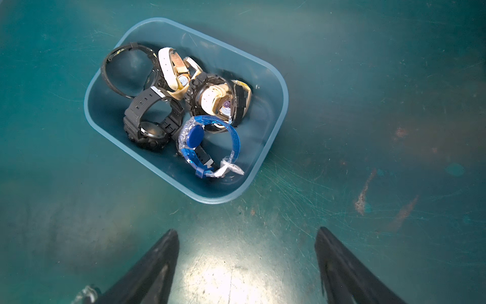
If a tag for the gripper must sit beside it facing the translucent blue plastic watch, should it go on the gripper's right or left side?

left

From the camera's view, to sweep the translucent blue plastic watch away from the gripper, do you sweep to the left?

yes

